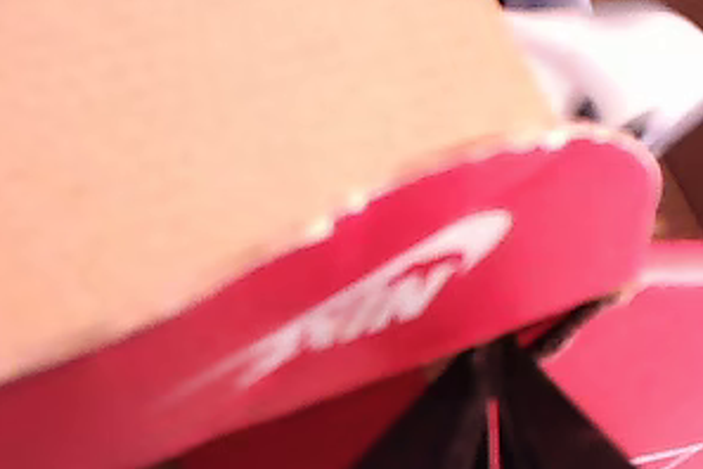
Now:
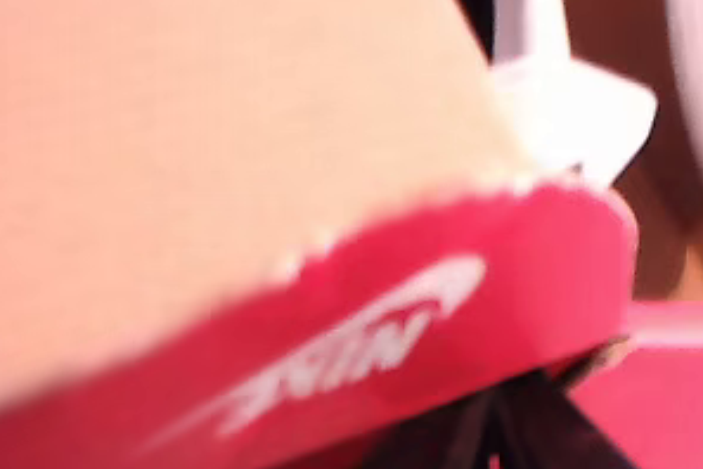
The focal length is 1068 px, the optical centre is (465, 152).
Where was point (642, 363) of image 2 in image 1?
[650, 301]
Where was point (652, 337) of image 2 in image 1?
[659, 276]
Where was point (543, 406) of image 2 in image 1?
on the gripper
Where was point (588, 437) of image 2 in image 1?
on the gripper
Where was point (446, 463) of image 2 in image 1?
on the gripper
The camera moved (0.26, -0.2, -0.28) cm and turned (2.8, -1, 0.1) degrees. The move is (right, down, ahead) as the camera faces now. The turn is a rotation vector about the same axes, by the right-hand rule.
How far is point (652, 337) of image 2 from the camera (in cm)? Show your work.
Match in image 1: (659, 276)
Lens distortion: small
Corrected for the turn = (659, 276) rotated by (-2.8, 1, -0.1) degrees = (680, 329)
Shift in x = 680 - 652 = 28 px
Pixels from centre = 680 - 465 = 215 px
Depth = (focal length · move right - pixels from centre · move ahead) / shift = (1068 · 0.26 - 215 · (-0.28)) / 28 = (277.68 - (-60.2)) / 28 = 337.88 / 28 = 12.1 cm
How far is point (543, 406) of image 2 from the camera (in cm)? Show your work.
Match in image 1: it moves with the camera, so can't triangulate
Depth ≈ 11.1 cm
